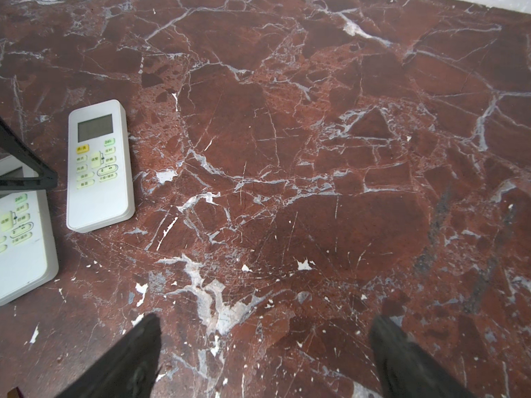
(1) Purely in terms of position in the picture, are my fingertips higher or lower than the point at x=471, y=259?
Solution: lower
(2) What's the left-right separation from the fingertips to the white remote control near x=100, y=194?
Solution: left by 146 mm
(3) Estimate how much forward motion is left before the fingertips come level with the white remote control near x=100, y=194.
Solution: about 132 mm
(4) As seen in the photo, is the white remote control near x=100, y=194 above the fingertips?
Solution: yes
